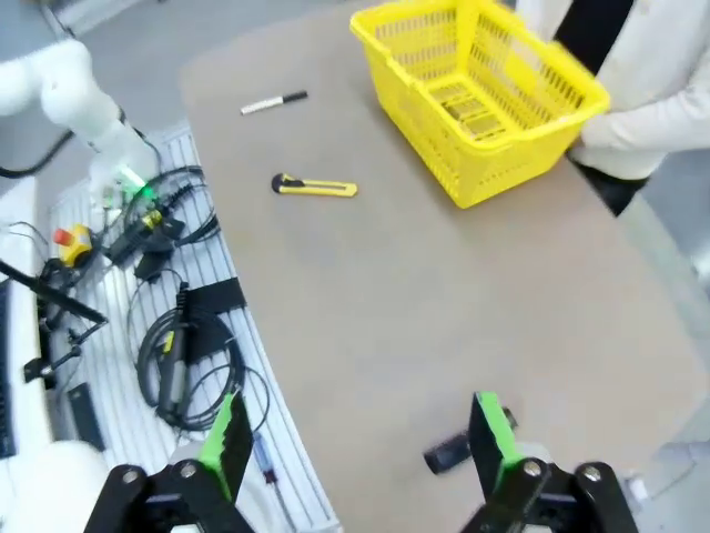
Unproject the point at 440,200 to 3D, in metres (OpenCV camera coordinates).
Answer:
(0.134, -0.120, 0.616)

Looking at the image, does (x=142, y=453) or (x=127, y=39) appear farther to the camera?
(x=127, y=39)

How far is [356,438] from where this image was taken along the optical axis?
1.608ft

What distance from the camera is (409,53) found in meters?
0.643

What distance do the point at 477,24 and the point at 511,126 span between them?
19.8cm

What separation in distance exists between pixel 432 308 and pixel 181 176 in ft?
2.212

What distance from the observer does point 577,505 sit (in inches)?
3.08

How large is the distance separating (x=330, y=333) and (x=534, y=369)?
11.19 inches

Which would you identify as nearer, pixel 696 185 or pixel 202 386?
pixel 202 386

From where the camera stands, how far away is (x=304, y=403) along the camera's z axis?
51.4cm

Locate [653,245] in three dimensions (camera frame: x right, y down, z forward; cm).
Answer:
(137.1, -14.2, 149.3)

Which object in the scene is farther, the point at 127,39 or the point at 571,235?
the point at 127,39

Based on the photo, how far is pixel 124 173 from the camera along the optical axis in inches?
31.60

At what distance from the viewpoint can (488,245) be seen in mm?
577

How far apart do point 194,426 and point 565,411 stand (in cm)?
59.9

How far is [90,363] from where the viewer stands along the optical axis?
715mm

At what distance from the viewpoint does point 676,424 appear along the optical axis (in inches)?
17.07

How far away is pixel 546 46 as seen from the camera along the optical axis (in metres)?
0.495

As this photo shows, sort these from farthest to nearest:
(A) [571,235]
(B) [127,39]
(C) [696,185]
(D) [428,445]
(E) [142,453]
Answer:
(B) [127,39]
(C) [696,185]
(E) [142,453]
(A) [571,235]
(D) [428,445]

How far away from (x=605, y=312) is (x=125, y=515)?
61.4cm

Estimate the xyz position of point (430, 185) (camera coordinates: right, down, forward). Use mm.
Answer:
(121, -146, 629)

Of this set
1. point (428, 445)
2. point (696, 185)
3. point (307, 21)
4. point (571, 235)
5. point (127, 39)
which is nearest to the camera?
point (428, 445)

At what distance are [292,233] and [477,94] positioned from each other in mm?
439
